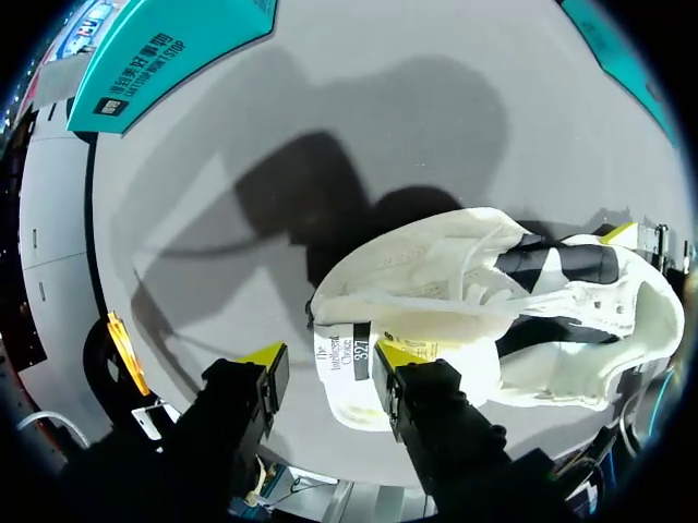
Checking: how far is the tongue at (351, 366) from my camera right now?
approximately 121 millimeters

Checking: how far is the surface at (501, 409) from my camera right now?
approximately 162 millimeters

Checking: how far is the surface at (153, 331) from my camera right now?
approximately 293 millimeters

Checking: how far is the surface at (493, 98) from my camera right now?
approximately 115 millimeters

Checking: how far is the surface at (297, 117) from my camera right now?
approximately 159 millimeters

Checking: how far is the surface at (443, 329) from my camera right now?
approximately 110 millimeters

